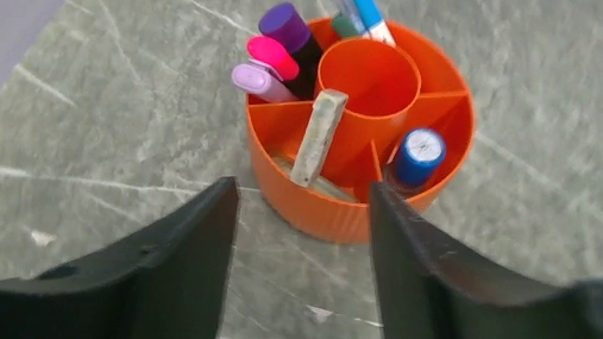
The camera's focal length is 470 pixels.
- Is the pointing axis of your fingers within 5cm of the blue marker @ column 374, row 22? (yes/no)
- No
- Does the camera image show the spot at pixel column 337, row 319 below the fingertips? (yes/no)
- Yes.
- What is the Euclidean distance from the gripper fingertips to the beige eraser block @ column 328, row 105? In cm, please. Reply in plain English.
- The gap between the jaw tips and the beige eraser block @ column 328, row 105 is about 10.4cm.
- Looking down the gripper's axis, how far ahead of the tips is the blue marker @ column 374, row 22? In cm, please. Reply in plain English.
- The along-axis distance from the fingertips to the blue marker @ column 374, row 22 works out to 18.4cm.
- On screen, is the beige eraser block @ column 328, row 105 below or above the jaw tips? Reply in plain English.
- In the camera image, the beige eraser block @ column 328, row 105 is above the jaw tips.
